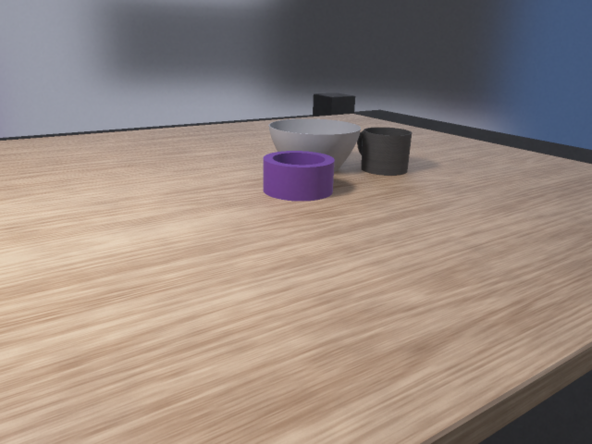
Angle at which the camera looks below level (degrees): 20
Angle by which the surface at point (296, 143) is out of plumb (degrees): 18
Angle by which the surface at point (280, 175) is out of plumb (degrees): 0
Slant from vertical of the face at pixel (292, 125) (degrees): 13
